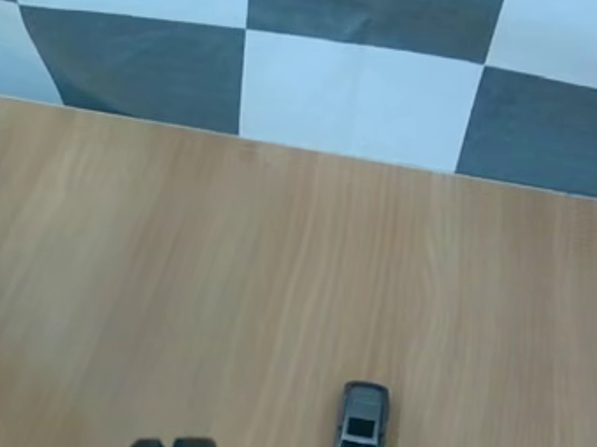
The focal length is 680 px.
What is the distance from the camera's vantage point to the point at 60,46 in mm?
490

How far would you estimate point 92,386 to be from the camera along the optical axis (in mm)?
376

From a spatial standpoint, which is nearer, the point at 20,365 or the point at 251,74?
the point at 20,365

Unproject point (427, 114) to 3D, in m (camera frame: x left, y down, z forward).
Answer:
(-0.086, -0.072, 0.472)

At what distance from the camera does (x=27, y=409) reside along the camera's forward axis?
0.365 m

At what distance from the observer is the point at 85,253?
0.430m

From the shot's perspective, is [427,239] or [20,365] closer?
[20,365]

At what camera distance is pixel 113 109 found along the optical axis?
1.687 feet

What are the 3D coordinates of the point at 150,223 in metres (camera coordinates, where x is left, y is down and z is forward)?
(0.098, 0.000, 0.446)

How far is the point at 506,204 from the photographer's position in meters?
0.474

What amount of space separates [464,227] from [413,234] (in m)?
0.035

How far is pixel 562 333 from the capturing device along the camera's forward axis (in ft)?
1.367

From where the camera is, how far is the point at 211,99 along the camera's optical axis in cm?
49.4

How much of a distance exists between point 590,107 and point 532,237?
0.286 ft

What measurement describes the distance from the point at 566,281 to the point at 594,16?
0.515 ft

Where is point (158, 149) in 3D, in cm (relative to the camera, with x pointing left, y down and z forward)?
(10.0, -5.2, 48.4)

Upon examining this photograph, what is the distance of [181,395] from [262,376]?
0.048 metres

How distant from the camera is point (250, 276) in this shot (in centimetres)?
42.7

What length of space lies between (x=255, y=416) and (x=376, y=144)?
21.9 cm

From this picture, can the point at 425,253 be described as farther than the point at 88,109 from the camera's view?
No

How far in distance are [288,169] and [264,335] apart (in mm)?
131

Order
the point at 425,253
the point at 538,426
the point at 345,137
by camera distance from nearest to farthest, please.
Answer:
the point at 538,426, the point at 425,253, the point at 345,137

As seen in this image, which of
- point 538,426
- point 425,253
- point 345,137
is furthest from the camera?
point 345,137
